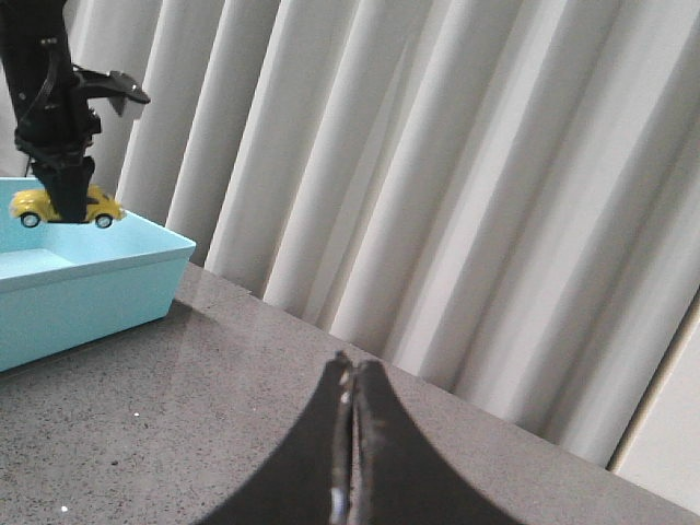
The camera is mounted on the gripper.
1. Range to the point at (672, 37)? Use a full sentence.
The distance from the camera to the point at (672, 37) comes out to 61.6 cm.
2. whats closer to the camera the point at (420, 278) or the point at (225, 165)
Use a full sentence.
Of the point at (225, 165) and the point at (420, 278), the one nearer the lens is the point at (420, 278).
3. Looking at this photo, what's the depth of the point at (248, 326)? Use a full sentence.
In camera coordinates, the point at (248, 326) has a depth of 73.8 cm.
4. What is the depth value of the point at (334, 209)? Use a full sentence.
The estimated depth of the point at (334, 209) from the camera is 82.7 cm.
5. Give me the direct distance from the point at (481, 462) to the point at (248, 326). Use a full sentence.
Measured point to point, the point at (481, 462) and the point at (248, 326) are 34.4 cm apart.
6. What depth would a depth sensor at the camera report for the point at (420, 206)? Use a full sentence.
The picture puts the point at (420, 206) at a depth of 76.1 cm.
